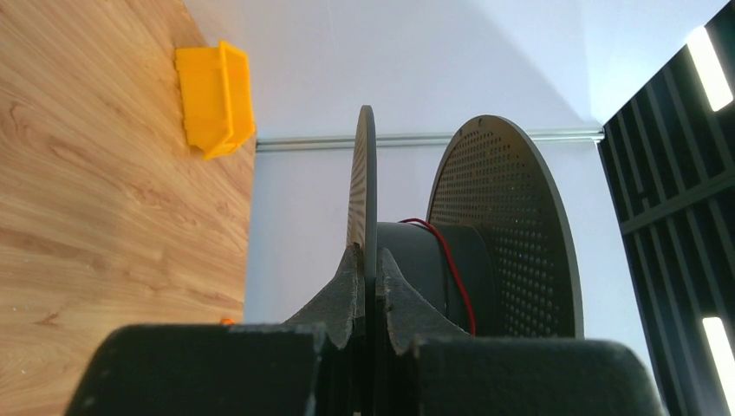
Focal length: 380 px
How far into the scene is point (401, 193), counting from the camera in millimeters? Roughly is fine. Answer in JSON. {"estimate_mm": 1007}
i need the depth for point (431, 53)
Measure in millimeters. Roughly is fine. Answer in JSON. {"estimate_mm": 751}
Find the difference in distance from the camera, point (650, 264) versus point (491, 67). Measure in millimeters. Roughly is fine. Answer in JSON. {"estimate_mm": 1694}
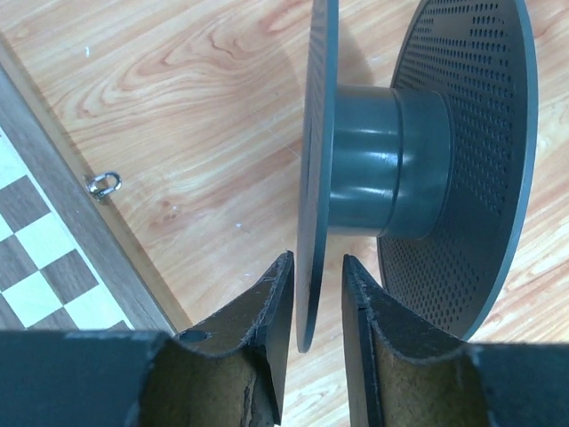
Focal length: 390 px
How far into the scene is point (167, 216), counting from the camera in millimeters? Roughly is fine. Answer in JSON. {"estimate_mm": 311}
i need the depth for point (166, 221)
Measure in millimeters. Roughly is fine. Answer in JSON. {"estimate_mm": 311}
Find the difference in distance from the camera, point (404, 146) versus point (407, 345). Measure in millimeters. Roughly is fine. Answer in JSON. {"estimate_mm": 114}
